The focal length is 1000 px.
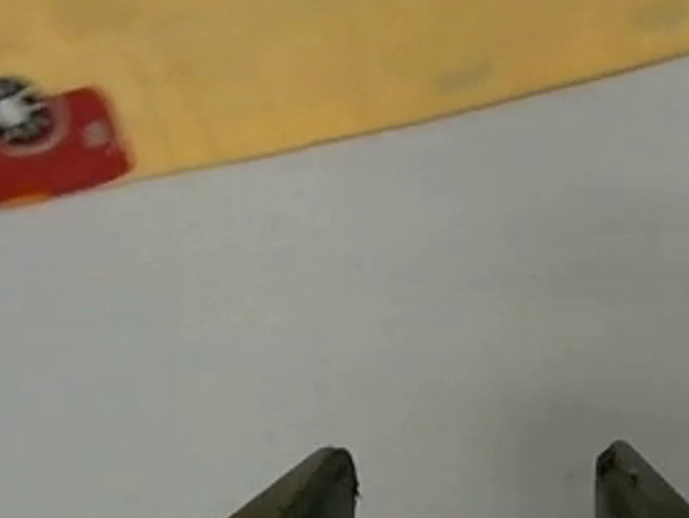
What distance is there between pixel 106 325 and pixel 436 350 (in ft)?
0.312

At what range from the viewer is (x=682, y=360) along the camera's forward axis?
19.8cm

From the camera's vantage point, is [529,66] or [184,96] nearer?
[529,66]

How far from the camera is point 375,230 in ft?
0.747

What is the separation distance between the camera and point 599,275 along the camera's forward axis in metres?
0.204

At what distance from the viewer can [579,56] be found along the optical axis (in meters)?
0.197

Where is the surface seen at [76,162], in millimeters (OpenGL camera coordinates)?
(-66, 24, -266)

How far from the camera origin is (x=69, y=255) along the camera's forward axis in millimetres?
274

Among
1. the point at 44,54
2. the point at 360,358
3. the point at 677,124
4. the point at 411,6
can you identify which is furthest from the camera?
the point at 44,54

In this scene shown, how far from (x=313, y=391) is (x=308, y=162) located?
55mm

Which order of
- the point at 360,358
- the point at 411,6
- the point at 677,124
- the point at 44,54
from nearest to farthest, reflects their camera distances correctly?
the point at 677,124
the point at 411,6
the point at 360,358
the point at 44,54

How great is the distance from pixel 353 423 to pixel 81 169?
94 millimetres

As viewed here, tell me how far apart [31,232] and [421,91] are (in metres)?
0.120

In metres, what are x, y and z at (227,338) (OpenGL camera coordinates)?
(-0.028, -0.020, -0.255)

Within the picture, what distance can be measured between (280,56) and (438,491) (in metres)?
0.106

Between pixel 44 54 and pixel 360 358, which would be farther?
pixel 44 54

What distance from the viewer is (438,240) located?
0.724 feet

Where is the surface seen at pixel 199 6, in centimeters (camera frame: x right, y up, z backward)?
(-3.2, 5.7, -23.8)

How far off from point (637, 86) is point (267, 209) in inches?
3.62

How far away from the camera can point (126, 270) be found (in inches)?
10.47

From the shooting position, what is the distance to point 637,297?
0.658 ft

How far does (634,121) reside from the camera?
194 millimetres
